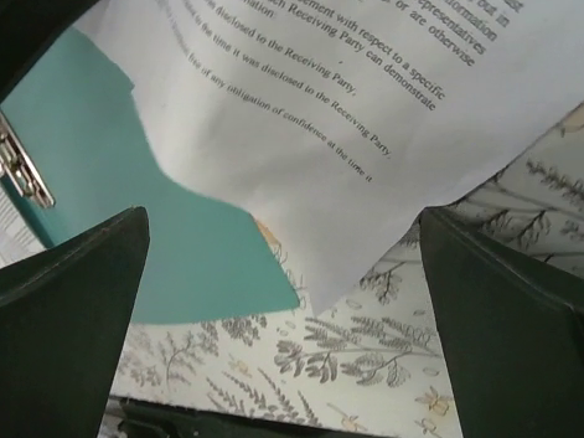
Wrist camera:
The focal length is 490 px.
| lateral correction for the metal clip located at (3, 149) | Left. |
| claw tip to the teal cover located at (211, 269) distance | 11.5cm. |
| tool tip to the paper located at (344, 34) | 5.8cm. |
| gripper advance to level with the metal clip located at (3, 149) | 16.7cm. |
